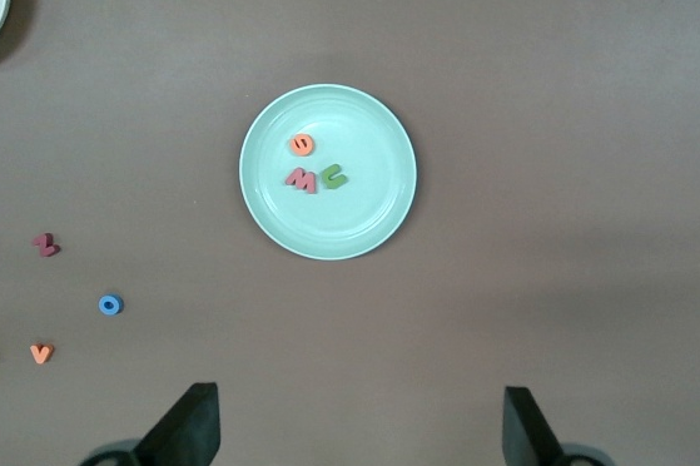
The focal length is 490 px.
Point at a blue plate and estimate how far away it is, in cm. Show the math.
Pixel: (334, 222)
Endpoints: (265, 108), (391, 234)
Apparent size = √((391 - 265)² + (234 - 108)²) = 178 px
True size ≈ 19.9 cm
Depth = focal length · true size / apparent size = 490 · 19.9 / 178 = 54.8 cm
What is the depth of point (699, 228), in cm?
59.0
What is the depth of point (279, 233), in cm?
56.5
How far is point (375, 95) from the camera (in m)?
0.56
